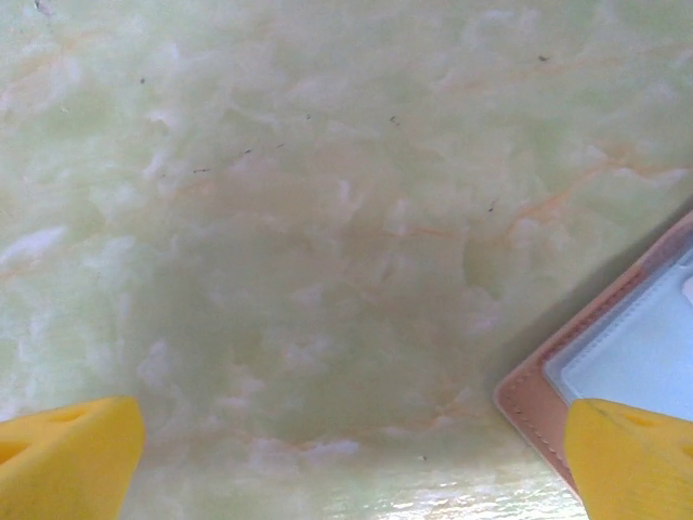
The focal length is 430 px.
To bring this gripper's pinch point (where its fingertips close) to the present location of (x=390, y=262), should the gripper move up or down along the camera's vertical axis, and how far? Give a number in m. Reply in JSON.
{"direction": "up", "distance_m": 0.029}

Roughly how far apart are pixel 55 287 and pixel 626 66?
20.5 centimetres

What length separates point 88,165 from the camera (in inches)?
5.84

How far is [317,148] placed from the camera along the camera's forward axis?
0.143 m

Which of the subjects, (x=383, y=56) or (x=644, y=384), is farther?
(x=383, y=56)

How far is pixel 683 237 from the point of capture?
0.429ft

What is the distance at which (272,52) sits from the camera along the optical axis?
0.484 ft

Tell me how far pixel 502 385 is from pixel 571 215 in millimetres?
58

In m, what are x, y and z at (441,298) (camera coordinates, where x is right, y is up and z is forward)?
(0.030, -0.012, 0.135)

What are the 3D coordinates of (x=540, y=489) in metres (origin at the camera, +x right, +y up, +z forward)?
(0.059, -0.069, 0.127)

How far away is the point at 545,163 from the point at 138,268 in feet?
0.456

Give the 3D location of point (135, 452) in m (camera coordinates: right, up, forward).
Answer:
(-0.046, -0.042, 0.093)

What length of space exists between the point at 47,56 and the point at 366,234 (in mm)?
134

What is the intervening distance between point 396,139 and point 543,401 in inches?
3.72

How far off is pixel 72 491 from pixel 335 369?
76 mm

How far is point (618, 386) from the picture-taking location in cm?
12.2

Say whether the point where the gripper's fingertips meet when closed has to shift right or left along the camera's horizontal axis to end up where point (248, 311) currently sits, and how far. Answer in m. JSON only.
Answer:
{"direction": "left", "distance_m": 0.033}

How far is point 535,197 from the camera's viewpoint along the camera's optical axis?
136 millimetres

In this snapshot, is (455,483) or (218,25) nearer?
(455,483)

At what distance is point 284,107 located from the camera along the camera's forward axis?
14.5 centimetres

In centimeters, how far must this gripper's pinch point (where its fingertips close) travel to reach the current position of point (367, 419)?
4.3

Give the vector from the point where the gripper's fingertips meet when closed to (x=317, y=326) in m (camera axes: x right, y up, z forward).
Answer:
(-0.010, 0.008, 0.042)

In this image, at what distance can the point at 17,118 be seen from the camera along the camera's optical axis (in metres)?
0.152

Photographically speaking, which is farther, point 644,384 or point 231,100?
point 231,100

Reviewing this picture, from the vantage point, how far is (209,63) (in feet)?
0.488
